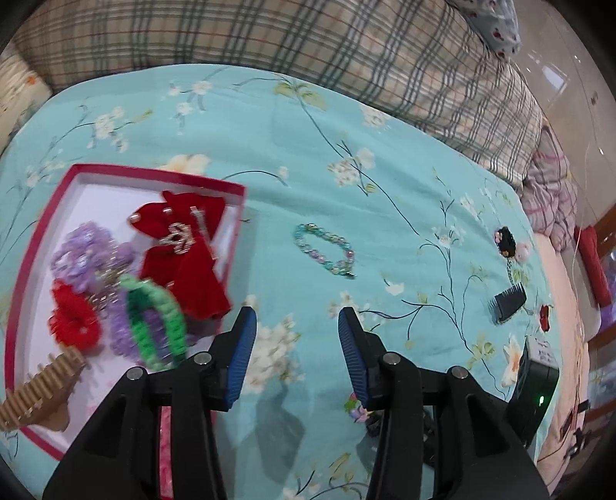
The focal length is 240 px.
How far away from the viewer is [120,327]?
12.9 cm

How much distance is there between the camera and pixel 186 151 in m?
0.23

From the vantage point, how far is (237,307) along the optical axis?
0.617 feet

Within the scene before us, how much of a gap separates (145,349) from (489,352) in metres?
0.38

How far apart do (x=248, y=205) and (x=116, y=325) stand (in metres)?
0.17

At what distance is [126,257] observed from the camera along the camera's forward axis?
16.2 cm

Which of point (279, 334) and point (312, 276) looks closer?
point (279, 334)

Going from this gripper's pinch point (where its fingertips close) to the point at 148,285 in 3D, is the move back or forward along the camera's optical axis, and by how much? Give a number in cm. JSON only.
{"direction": "back", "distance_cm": 2.0}

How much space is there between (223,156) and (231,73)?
147 mm

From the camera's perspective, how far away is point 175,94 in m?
0.23

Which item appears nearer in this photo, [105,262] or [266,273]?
[105,262]

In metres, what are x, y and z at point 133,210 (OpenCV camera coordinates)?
(-0.159, -0.041, 0.191)

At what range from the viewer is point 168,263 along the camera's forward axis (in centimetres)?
14.7

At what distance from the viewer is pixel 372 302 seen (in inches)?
9.46

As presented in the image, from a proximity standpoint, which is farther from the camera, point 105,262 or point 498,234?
point 498,234

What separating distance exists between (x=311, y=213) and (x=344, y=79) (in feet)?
0.81

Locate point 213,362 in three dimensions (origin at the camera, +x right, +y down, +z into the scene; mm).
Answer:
(-30, 39, 74)

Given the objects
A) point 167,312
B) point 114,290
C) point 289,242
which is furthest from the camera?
point 289,242

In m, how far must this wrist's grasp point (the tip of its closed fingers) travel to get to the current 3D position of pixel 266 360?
0.07

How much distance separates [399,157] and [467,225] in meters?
0.16

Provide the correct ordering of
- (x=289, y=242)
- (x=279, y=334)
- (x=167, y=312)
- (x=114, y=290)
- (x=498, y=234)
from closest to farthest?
(x=167, y=312) < (x=114, y=290) < (x=279, y=334) < (x=289, y=242) < (x=498, y=234)

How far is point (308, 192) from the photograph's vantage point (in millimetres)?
262

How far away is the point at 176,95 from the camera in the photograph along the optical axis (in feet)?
0.76

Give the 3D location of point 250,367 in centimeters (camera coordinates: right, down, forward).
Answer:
(-3.6, 9.2, 17.0)

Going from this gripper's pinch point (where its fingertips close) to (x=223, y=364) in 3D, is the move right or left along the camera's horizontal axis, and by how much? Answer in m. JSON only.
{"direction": "left", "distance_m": 0.026}

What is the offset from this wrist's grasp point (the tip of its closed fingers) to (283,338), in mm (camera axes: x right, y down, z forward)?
(-10, 37, 59)

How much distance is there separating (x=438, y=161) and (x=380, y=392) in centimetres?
43.2
